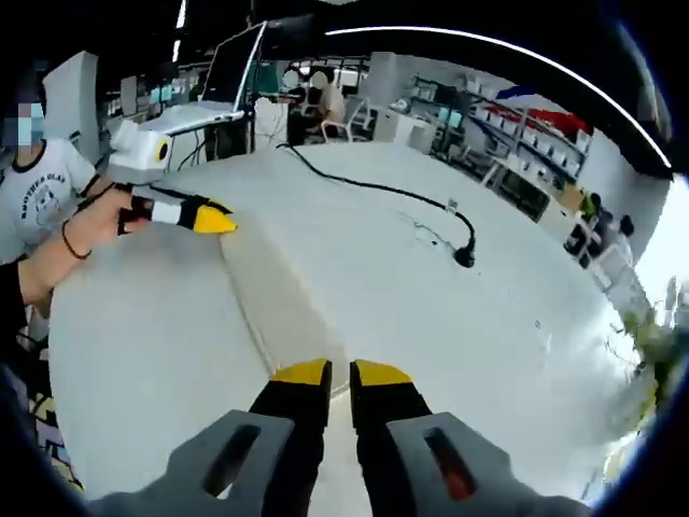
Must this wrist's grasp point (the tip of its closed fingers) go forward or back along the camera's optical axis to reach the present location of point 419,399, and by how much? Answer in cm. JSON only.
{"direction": "back", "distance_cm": 5.7}

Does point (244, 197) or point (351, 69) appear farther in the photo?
point (351, 69)

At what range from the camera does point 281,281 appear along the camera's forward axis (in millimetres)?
210

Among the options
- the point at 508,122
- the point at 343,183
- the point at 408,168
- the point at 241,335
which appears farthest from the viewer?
the point at 508,122

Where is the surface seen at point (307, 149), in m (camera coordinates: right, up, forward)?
(-0.096, 0.309, 0.590)

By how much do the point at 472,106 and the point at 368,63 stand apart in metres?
2.667

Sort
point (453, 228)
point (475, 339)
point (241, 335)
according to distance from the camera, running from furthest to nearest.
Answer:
point (453, 228), point (475, 339), point (241, 335)

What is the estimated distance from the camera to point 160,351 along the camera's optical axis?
144mm

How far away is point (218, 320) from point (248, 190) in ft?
0.846

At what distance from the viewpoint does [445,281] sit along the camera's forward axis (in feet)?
0.914

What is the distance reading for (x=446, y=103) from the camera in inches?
106.03

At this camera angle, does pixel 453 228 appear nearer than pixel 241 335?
No

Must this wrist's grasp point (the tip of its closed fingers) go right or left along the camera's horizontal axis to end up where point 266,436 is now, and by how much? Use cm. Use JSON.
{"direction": "left", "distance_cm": 3.2}

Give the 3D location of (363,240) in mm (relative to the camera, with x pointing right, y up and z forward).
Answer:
(30, 24, 310)

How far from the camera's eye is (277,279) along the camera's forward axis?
21.1 centimetres

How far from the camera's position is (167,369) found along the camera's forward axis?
135 millimetres

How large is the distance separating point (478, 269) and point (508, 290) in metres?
0.065

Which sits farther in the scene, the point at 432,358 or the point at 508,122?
the point at 508,122

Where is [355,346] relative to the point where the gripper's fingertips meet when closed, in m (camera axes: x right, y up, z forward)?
(0.002, -0.024, 0.067)

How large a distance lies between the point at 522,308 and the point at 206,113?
742mm

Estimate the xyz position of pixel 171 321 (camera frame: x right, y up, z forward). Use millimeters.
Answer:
(-163, -61, 168)

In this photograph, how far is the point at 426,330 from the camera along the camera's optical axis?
0.219 m

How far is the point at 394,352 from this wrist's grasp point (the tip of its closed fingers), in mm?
84

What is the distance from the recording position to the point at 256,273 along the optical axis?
21.0 centimetres

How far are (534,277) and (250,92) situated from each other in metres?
1.864

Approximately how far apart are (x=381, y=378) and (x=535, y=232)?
0.756 metres

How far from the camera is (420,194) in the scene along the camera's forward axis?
0.478 metres
